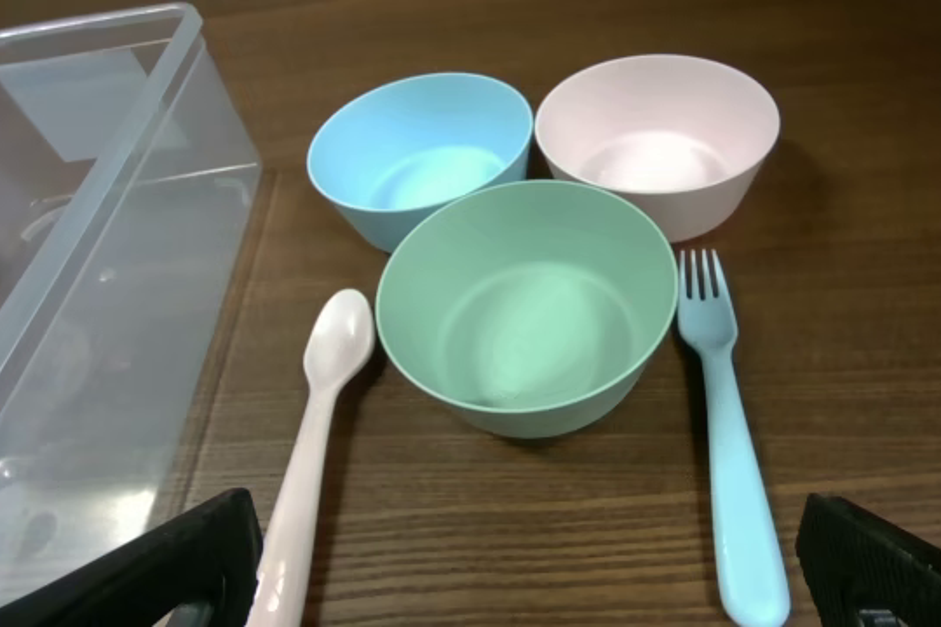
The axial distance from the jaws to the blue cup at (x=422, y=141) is twenty-nine centimetres.
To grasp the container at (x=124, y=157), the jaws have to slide left.
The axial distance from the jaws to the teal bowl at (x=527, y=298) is eighteen centimetres.
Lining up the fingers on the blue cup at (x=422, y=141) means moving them eight centimetres left and two centimetres up.
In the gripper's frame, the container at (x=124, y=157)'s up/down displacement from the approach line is three centimetres up.
